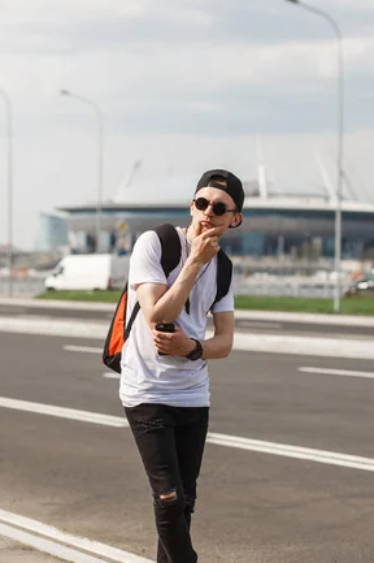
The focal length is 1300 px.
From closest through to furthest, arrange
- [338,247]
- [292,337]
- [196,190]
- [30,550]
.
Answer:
[196,190] < [30,550] < [292,337] < [338,247]

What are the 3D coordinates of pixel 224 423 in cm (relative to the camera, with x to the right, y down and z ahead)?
(36, 137, 1261)

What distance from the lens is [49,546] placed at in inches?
269

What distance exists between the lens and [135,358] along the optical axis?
4.84m

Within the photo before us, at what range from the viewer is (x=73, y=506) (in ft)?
27.2

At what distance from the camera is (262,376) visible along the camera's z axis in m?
18.0

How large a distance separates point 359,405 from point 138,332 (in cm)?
971

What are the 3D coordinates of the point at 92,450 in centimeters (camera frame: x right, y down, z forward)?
(-77, 139, 1071)

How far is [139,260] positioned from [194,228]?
9.3 inches

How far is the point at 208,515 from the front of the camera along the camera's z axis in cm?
791

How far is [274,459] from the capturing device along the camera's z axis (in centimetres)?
1023

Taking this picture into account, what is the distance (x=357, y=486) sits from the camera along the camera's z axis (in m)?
8.93

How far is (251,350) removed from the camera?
23.6 metres

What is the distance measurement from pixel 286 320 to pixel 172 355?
30951 mm

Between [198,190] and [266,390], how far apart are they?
1134cm

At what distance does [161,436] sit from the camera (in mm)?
4807

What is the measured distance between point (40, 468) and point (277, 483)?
1.87 metres

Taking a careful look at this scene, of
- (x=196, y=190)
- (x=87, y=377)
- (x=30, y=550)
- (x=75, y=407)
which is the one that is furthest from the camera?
(x=87, y=377)

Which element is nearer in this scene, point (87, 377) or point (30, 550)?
point (30, 550)

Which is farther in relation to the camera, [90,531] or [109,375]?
[109,375]

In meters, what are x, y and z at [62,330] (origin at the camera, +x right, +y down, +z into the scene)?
(-2.67, 1.06, 28.09)

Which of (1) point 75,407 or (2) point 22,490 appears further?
(1) point 75,407

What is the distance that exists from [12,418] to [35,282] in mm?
53343
